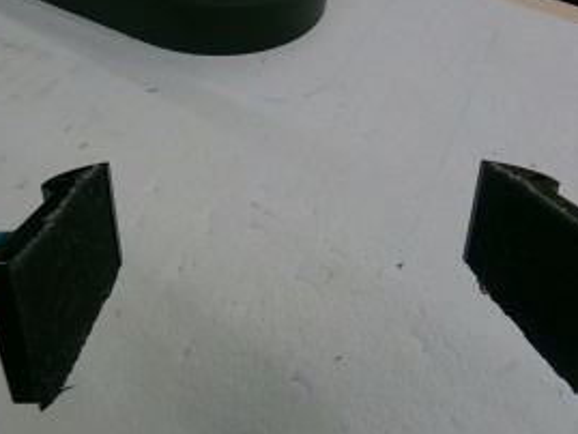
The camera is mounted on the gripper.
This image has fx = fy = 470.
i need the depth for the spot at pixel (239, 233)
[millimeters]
approximately 190 mm
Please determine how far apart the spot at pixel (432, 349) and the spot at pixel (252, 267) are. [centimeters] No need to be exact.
approximately 7 cm
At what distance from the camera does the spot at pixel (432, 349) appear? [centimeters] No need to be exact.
approximately 17 cm
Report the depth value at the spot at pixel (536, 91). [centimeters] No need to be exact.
approximately 28 cm
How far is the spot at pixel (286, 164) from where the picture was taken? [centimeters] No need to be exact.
approximately 22 cm
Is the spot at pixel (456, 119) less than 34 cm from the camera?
yes
